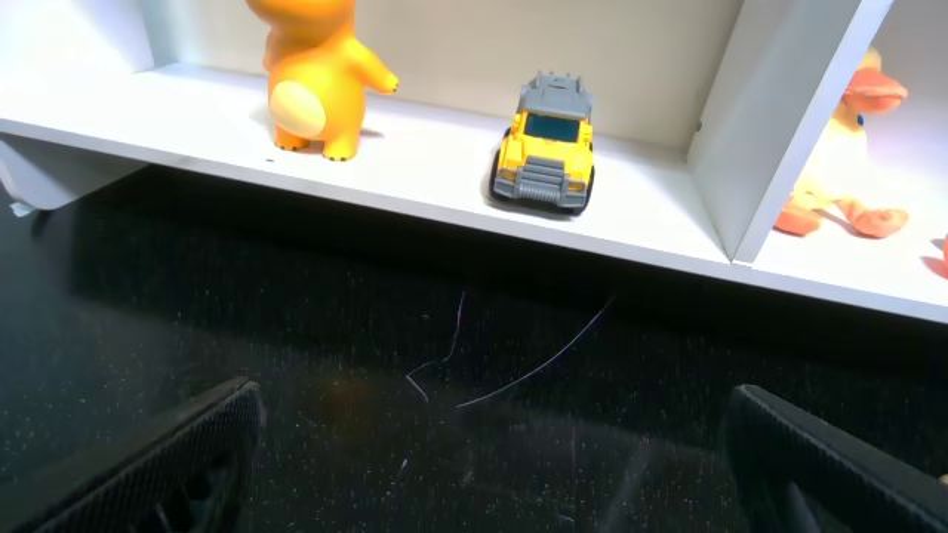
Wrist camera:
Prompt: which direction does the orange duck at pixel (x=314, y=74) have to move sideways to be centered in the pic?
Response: Right

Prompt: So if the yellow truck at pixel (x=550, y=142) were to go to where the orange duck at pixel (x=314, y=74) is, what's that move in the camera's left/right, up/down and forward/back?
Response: Left 6 in, up 2 in, forward 1 in

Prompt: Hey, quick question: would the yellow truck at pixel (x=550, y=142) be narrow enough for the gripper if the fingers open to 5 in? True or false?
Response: True

